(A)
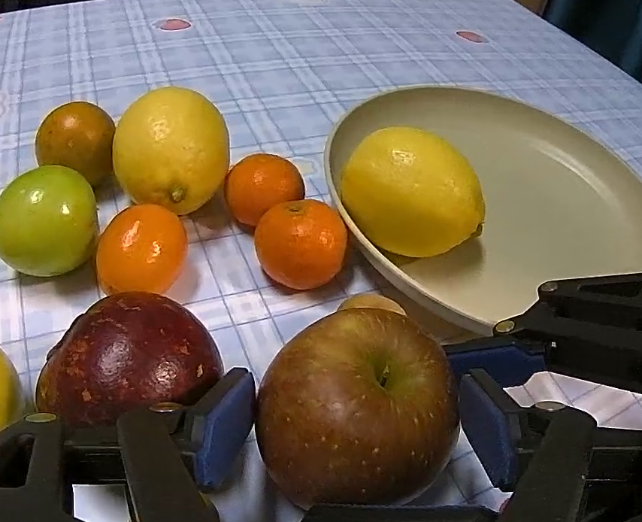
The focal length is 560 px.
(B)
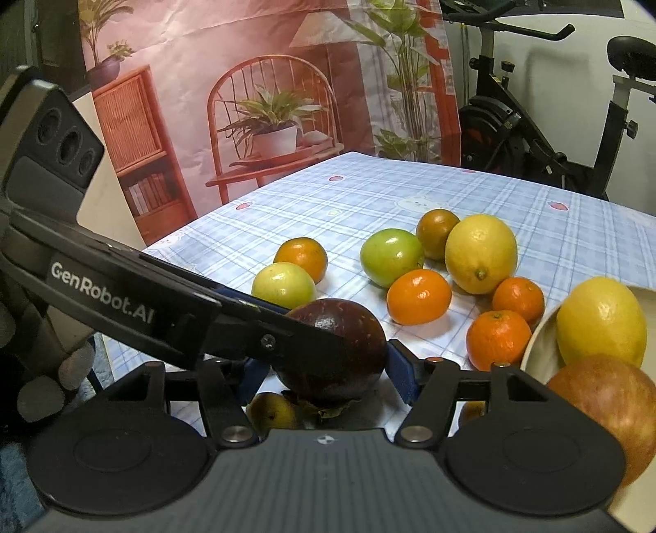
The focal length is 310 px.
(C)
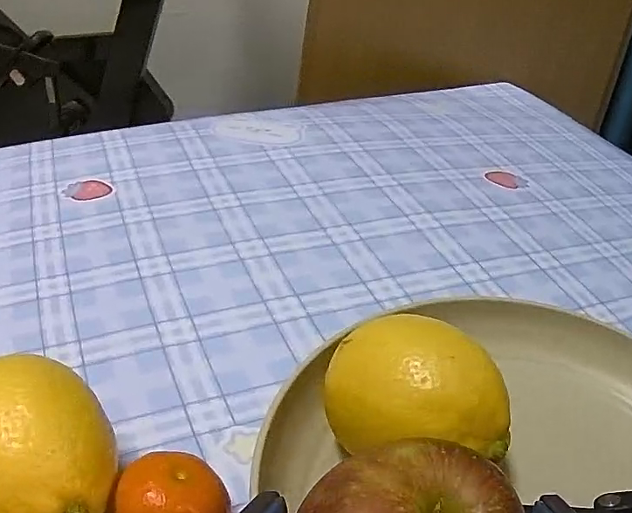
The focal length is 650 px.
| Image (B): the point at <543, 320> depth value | 13.8 cm |
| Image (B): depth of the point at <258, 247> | 33.2 cm |
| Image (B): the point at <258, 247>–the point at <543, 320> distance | 28.0 cm |
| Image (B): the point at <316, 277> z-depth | 23.6 cm |
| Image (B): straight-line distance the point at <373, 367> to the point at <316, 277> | 12.4 cm |
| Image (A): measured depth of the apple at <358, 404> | 12.9 cm |
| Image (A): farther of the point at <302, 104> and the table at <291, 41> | the table at <291, 41> |
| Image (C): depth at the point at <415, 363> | 18.5 cm |
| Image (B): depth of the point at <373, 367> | 12.1 cm |
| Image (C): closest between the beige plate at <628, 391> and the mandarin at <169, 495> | the mandarin |
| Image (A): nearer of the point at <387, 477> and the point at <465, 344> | the point at <387, 477> |
